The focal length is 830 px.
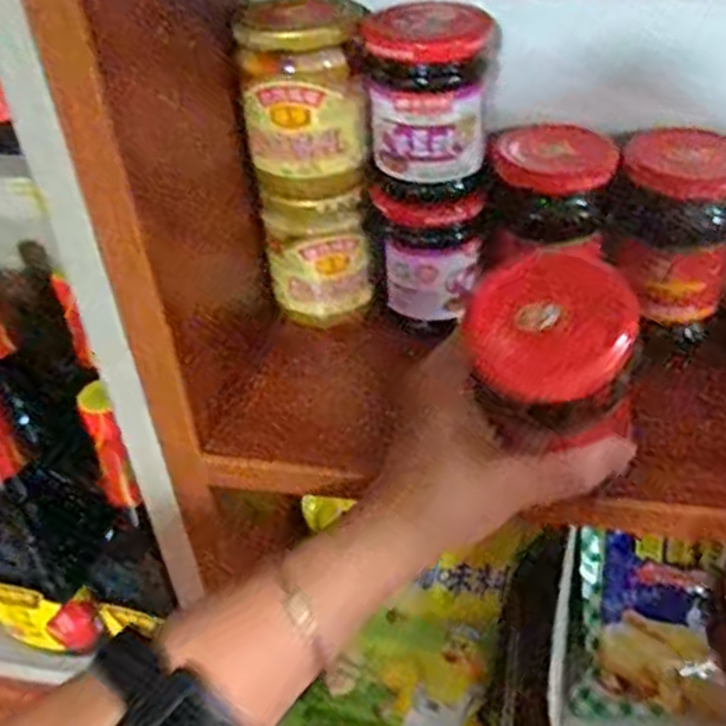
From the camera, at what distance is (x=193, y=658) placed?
12.63 inches

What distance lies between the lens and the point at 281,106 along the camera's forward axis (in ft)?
1.33

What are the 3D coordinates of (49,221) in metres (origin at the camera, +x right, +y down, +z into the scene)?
(-0.130, -0.059, 0.348)

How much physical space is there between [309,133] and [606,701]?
0.45m

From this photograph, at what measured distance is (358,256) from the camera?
477 millimetres

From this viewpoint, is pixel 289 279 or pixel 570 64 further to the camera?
pixel 289 279

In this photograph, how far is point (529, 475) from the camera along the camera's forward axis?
34.0 cm

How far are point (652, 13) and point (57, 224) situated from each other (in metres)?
0.31

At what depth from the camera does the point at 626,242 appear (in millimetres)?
434

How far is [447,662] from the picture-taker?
0.57m

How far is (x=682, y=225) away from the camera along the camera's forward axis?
1.382 ft

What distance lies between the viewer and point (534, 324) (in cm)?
31.4

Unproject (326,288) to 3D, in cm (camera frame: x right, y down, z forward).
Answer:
(-2.1, -4.4, 48.5)

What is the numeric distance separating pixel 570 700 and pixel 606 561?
0.332 ft

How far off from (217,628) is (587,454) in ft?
0.52

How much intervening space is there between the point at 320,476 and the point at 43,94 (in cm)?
21.6

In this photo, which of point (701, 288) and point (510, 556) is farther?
point (510, 556)

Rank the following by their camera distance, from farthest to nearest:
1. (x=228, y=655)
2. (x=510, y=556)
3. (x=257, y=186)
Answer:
(x=510, y=556) → (x=257, y=186) → (x=228, y=655)

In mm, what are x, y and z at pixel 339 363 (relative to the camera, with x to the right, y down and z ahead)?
(-14, 0, 525)

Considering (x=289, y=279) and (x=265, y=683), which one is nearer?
(x=265, y=683)

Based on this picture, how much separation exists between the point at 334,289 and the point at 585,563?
0.28 m

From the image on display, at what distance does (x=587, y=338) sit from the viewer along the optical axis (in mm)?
305

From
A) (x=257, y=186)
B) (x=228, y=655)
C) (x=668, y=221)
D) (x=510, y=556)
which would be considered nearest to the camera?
(x=228, y=655)
